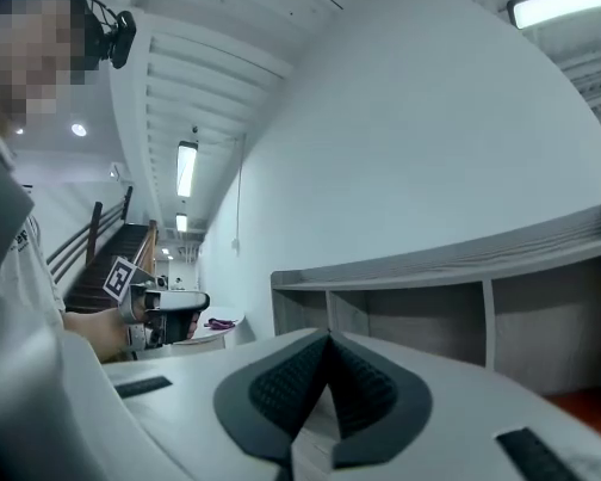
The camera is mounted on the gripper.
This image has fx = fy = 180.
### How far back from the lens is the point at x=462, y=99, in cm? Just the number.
23.5

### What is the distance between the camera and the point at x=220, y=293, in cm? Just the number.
230.2

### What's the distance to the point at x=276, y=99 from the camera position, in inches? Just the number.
46.9

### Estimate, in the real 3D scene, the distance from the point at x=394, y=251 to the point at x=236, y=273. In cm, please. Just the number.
145.4

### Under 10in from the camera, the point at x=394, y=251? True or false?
False

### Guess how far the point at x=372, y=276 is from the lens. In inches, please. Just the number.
17.0

